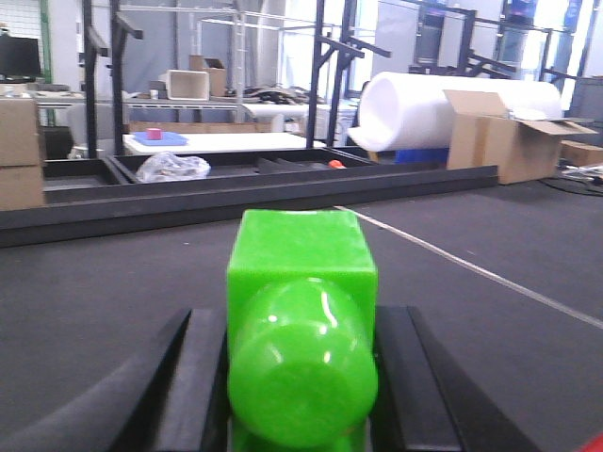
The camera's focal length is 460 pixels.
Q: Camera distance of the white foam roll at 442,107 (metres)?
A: 1.813
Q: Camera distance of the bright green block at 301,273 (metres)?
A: 0.105
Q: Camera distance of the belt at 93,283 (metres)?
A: 0.791
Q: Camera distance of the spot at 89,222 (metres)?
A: 0.975
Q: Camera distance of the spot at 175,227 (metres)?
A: 1.078
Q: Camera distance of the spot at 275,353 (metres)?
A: 0.088
